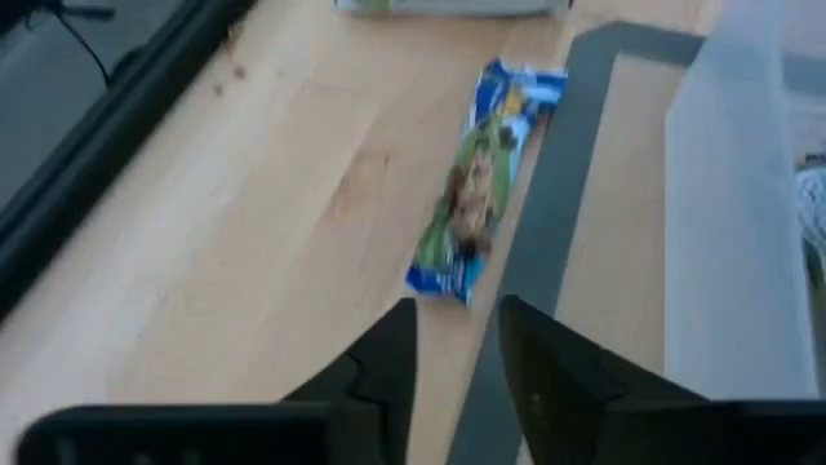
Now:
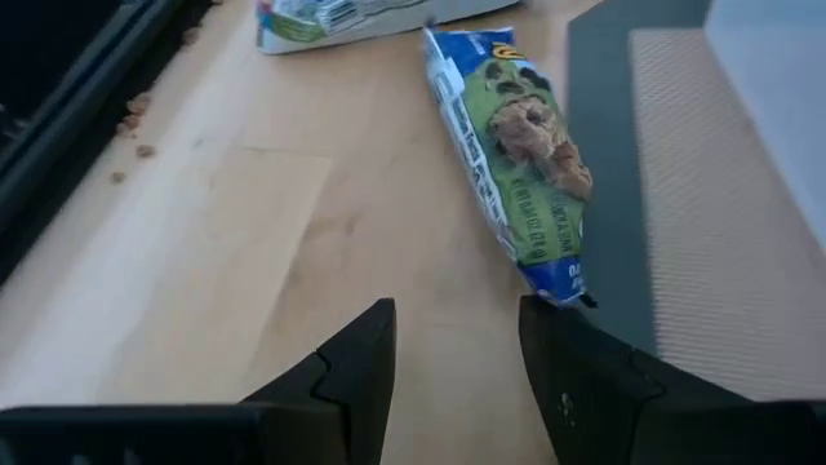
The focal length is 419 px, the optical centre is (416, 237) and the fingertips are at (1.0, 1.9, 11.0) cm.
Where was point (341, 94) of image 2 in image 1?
[393, 59]
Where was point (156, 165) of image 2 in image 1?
[247, 87]
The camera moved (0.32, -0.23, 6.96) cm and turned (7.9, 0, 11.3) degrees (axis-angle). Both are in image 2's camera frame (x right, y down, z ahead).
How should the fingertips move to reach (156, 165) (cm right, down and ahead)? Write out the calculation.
Match in image 1: (247, 87)
Lens distortion: small
Corrected for the turn = (247, 87) rotated by (-7.9, 0, -11.3) degrees = (233, 183)
Disparity in x = 233 - 156 = 77 px
Pixels from centre = 233 - 416 = -183 px
Depth = (focal length * move right - pixels from centre * move ahead) / disparity = (419 * 0.32 - (-183) * 6.96) / 77 = (134.08 - (-1273.68)) / 77 = 1407.76 / 77 = 18.3 cm
Right of the camera = (x - centre x) * depth / focal length = (156 - 416) * 18.3 / 419 = -11.4 cm
Down from the camera = (y - centre y) * depth / focal length = (165 - 237) * 18.3 / 419 = -3.1 cm
From the fingertips = (right, down, depth) - fingertips = (-11.4, -3.1, 18.3) - (1.0, 1.9, 11.0) = (-12.4, -5.0, 7.3) cm
Would closing now pinch that exact spot? no
